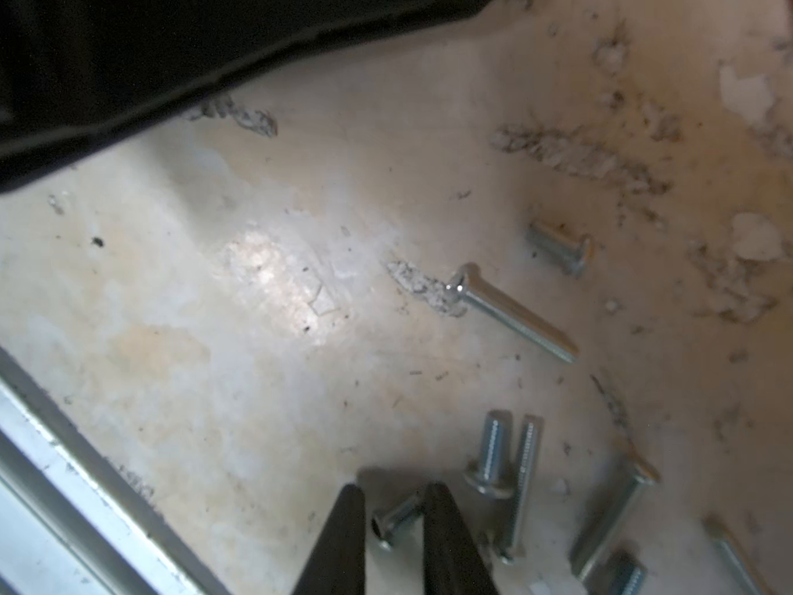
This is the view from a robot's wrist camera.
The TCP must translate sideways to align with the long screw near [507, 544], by 3 centimeters to the right.
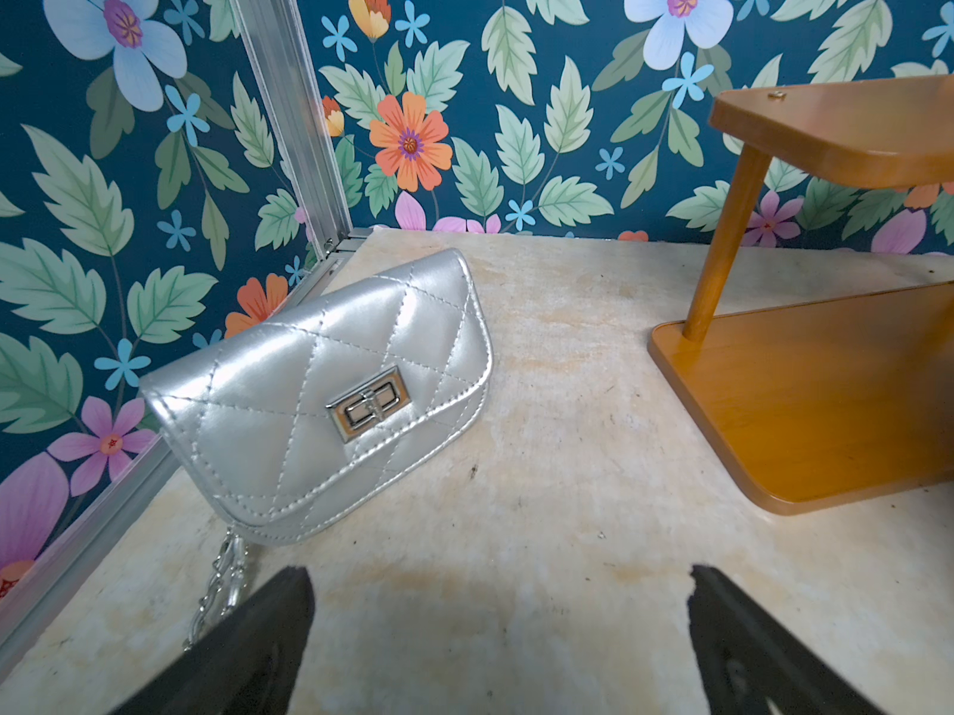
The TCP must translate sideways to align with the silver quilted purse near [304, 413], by 8 centimeters to the left.
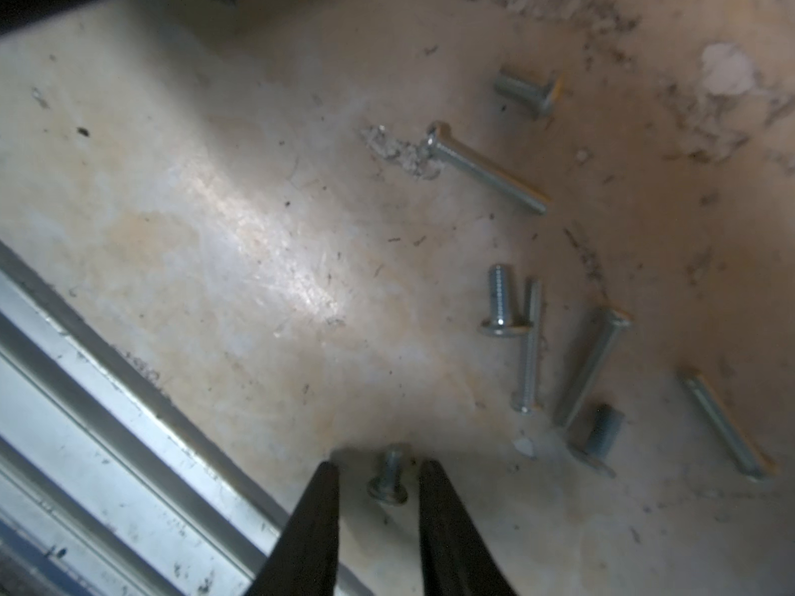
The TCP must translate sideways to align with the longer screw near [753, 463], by 11 centimeters to the right.
